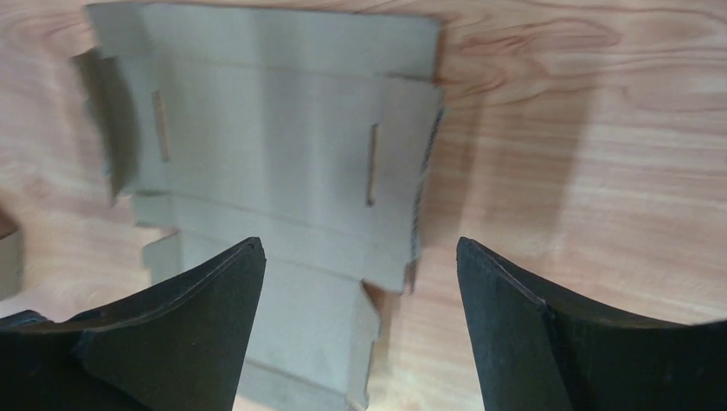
* **which farther point (449, 16) vs point (500, 245):** point (500, 245)
* **depth at point (543, 184) (centimetres):** 15.2
* **point (147, 305) camera distance (centimetres):** 8.0
* **Distance (point (543, 141), point (500, 245)) (centimetres):** 4.9
* **sensor-to-point (427, 119) distance (centimetres):** 15.8
* **range to point (612, 118) (centimetres):** 13.5
* **depth to point (543, 141) (centimetres):** 14.6
* **Euclidean distance point (543, 184) to point (427, 119) (centimetres):** 5.4
